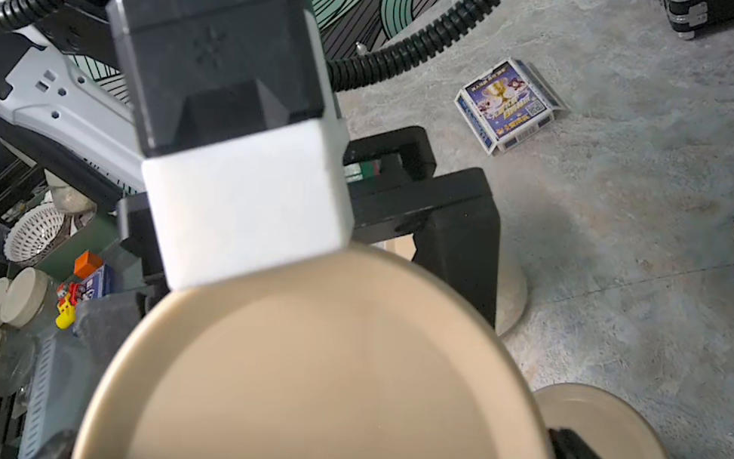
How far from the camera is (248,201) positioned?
0.077 meters

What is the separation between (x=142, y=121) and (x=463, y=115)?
535 mm

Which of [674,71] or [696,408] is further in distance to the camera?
[674,71]

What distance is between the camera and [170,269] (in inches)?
3.07

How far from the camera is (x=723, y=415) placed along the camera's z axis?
0.362 m

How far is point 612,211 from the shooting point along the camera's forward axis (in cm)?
45.5

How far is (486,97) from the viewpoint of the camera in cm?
57.0

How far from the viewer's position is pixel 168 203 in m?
0.076

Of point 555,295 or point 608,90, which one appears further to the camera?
point 608,90

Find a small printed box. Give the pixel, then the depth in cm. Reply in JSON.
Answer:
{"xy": [508, 107], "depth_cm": 55.0}

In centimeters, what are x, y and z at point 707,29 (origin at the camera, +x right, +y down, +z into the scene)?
(31.4, -17.6, 49.1)

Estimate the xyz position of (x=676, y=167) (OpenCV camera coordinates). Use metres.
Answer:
(0.253, -0.051, 0.447)

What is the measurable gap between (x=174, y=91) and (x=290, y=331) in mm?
40

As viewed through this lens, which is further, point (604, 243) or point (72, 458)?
point (604, 243)

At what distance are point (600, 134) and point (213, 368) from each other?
0.488 meters

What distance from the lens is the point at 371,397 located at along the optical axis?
0.083m

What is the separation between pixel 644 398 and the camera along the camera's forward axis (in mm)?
384
